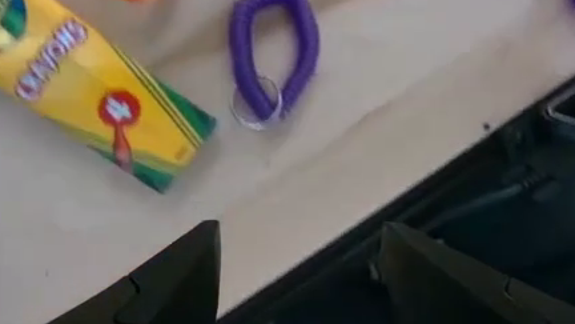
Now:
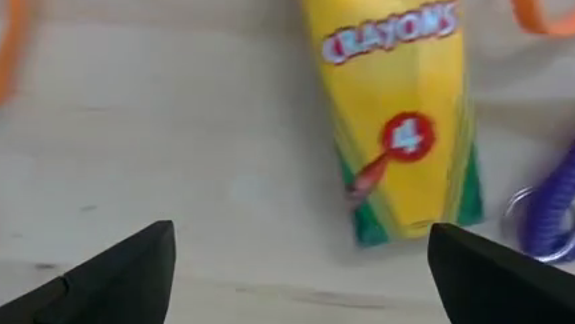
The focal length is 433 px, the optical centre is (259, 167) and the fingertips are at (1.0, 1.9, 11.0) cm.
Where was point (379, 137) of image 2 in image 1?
[102, 121]
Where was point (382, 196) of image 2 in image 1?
[141, 153]
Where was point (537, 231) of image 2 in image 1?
[258, 105]
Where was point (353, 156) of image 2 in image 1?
[100, 143]
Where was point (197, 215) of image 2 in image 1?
[50, 254]
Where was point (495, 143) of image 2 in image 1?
[189, 72]
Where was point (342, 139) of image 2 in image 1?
[84, 137]
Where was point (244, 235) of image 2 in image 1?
[93, 242]
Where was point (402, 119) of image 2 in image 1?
[104, 101]
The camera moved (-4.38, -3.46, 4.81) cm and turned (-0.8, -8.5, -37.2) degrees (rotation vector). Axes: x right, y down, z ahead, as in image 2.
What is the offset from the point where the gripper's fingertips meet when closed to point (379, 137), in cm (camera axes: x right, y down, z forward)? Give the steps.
Match in image 1: (102, 121)
Lens distortion: small
With the camera's turn undone = (102, 121) rotated by (0.8, 8.5, 37.2) degrees = (226, 54)
Parallax in x = 226 - 379 = -153 px
Pixels from centre = 226 - 259 = -33 px
Depth = (focal length · move right - pixels from centre · move ahead) / parallax = (433 · (-4.38) - (-33) · 4.81) / (-153) = (-1896.54 - (-158.73)) / (-153) = -1737.81 / (-153) = 11.4 cm
Right of the camera = (x - centre x) · depth / focal length = (379 - 259) · 11.4 / 433 = 3.2 cm
Down from the camera = (y - centre y) · depth / focal length = (137 - 167) · 11.4 / 433 = -0.8 cm
From the fingertips = (right, down, depth) - fingertips = (3.2, -0.8, 11.4) - (1.0, 1.9, 11.0) = (2.2, -2.7, 0.4) cm
Would closing now pinch that exact spot? no
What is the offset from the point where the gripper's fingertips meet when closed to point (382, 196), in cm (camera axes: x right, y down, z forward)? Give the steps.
Match in image 1: (141, 153)
Lens distortion: small
With the camera's turn undone = (141, 153) rotated by (0.8, 8.5, 37.2) degrees = (237, 101)
Parallax in x = 237 - 382 = -145 px
Pixels from centre = 237 - 259 = -22 px
Depth = (focal length · move right - pixels from centre · move ahead) / parallax = (433 · (-4.38) - (-22) · 4.81) / (-145) = (-1896.54 - (-105.82)) / (-145) = -1790.72 / (-145) = 12.3 cm
Right of the camera = (x - centre x) · depth / focal length = (382 - 259) · 12.3 / 433 = 3.5 cm
Down from the camera = (y - centre y) · depth / focal length = (196 - 167) · 12.3 / 433 = 0.8 cm
From the fingertips = (right, down, depth) - fingertips = (3.5, 0.8, 12.3) - (1.0, 1.9, 11.0) = (2.5, -1.1, 1.3) cm
Would closing now pinch that exact spot? no
